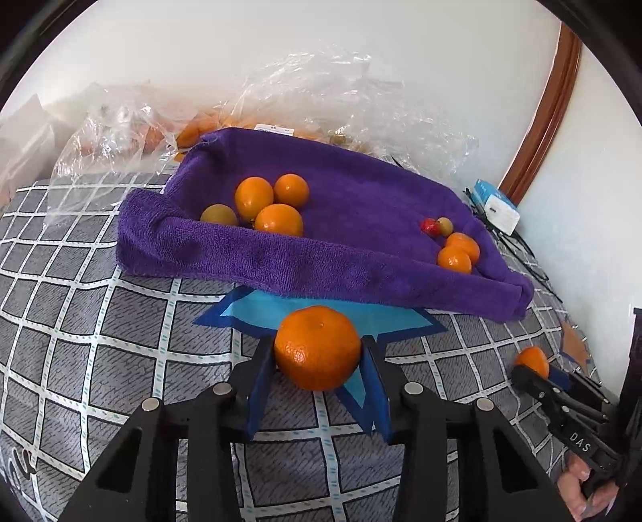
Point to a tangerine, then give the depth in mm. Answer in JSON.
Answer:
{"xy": [317, 361], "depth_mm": 96}

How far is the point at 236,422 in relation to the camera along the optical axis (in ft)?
0.206

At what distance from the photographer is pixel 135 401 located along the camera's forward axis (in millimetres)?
83

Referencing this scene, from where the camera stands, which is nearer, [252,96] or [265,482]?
[265,482]

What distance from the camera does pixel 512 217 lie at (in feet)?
1.248

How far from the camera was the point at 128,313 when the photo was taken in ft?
0.358

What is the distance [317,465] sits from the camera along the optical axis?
91 mm

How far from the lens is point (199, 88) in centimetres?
28.5

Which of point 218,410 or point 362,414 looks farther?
point 362,414

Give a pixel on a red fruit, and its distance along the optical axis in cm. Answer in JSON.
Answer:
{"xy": [429, 227], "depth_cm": 24.8}

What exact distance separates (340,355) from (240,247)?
79 mm

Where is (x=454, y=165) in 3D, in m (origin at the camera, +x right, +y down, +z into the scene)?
(0.265, -0.219, 0.387)

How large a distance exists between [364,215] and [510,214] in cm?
38.1

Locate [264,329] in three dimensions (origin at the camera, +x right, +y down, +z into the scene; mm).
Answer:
(-30, 29, 137)

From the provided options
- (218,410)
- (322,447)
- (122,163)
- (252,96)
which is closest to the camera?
(218,410)

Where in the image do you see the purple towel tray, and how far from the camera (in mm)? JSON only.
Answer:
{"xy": [281, 256], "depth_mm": 137}

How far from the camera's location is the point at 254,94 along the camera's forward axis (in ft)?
0.927

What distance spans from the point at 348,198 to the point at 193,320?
20.1cm

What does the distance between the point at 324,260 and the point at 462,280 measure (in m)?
0.113

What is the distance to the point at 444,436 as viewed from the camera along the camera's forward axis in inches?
2.00
